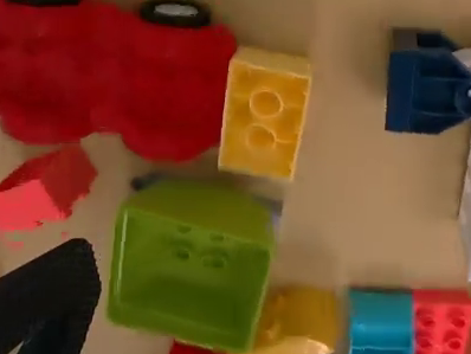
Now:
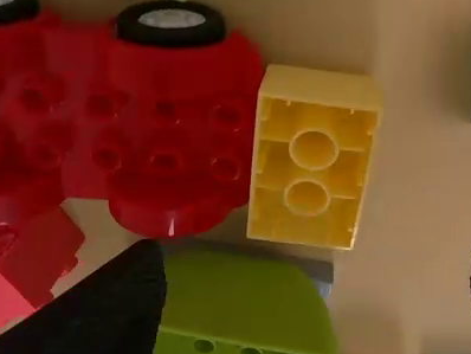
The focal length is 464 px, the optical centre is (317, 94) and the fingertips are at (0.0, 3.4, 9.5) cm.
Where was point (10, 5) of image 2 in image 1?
out of view
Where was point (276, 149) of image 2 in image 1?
[241, 106]
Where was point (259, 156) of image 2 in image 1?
[229, 107]
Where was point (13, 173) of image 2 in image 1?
[59, 109]
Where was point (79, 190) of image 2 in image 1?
[103, 126]
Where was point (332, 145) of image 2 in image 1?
[278, 102]
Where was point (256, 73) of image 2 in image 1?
[229, 51]
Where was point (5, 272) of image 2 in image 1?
[44, 184]
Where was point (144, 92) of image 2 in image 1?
[153, 57]
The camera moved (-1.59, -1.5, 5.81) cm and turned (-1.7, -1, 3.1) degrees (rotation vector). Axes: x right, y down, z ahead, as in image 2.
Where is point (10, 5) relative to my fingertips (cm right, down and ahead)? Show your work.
Match in image 1: out of view, so can't triangulate
Estimated depth ≈ 11.1 cm
Right of the camera ≈ -7.5 cm
Down from the camera ≈ -2.2 cm
Offset = (right, down, depth) - fingertips = (-7.5, -2.2, 11.1) - (0.0, 3.4, 9.5) = (-7.5, -5.6, 1.6) cm
Between the fingers? no
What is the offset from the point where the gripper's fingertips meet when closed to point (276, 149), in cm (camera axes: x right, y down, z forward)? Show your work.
Match in image 1: (241, 106)
Lens distortion: small
Corrected for the turn = (241, 106) rotated by (1.7, 1, -3.1) degrees = (250, 96)
Parallax in y = 96 - 149 = -53 px
Pixels from centre = 96 - 94 = 2 px
Depth = (focal length * move down - pixels from centre * move ahead) / parallax = (464 * (-1.5) - 2 * 5.81) / (-53) = (-696 - 11.62) / (-53) = -707.62 / (-53) = 13.4 cm
Right of the camera = (x - centre x) * depth / focal length = (276 - 317) * 13.4 / 464 = -1.2 cm
Down from the camera = (y - centre y) * depth / focal length = (149 - 94) * 13.4 / 464 = 1.6 cm
Offset = (right, down, depth) - fingertips = (-1.2, 1.6, 13.4) - (0.0, 3.4, 9.5) = (-1.2, -1.8, 3.9) cm
Between the fingers? no
